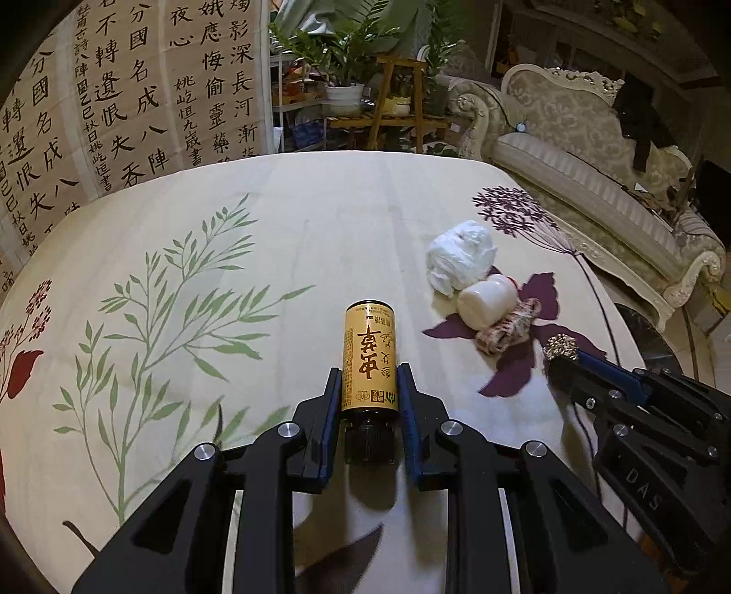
1. how wide would u say the bottle at (x=369, y=407) is
Approximately 2.1 centimetres.
2. I want to know how far the white tissue at (x=460, y=256) is from the camera.
Approximately 15.3 centimetres.
